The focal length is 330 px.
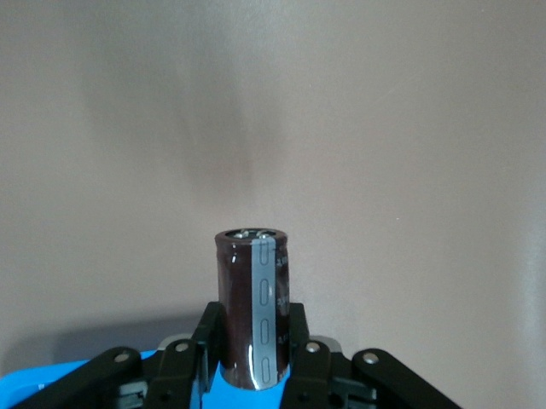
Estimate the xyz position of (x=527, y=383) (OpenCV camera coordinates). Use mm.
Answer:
(255, 178, 333)

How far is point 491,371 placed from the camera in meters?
0.33

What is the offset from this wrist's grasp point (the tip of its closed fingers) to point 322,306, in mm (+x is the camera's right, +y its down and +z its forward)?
(52, 25, 130)

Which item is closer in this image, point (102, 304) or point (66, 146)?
point (66, 146)

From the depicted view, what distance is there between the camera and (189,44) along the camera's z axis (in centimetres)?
24.3

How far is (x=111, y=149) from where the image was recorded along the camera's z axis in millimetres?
251

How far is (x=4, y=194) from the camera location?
250 millimetres

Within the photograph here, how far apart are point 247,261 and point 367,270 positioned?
0.645ft

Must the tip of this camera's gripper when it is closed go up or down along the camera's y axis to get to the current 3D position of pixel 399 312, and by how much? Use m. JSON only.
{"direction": "down", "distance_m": 0.034}

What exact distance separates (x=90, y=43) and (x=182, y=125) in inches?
3.36

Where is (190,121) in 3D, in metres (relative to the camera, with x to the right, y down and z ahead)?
(-0.065, -0.067, 0.253)

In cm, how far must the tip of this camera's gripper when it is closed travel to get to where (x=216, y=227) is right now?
12.3

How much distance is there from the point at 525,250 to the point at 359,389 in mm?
288

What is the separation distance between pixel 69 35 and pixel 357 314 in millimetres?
319

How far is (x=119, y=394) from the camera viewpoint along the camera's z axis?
0.340 ft

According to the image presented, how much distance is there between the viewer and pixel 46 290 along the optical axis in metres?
0.27

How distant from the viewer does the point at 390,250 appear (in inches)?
11.44

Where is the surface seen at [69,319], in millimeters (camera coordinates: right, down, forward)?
(-172, 93, 273)

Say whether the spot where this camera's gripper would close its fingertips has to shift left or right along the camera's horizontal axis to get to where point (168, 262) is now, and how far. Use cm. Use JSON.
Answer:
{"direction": "left", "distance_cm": 7.8}

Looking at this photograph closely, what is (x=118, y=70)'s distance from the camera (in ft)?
0.79

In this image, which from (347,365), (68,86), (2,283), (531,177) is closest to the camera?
(347,365)

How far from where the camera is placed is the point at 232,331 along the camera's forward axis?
0.419 feet

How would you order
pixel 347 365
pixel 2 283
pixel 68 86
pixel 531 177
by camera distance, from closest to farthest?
1. pixel 347 365
2. pixel 68 86
3. pixel 2 283
4. pixel 531 177

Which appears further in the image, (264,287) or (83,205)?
(83,205)

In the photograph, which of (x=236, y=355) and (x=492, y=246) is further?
(x=492, y=246)

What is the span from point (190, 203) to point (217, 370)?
0.14 m

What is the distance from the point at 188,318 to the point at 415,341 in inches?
8.32
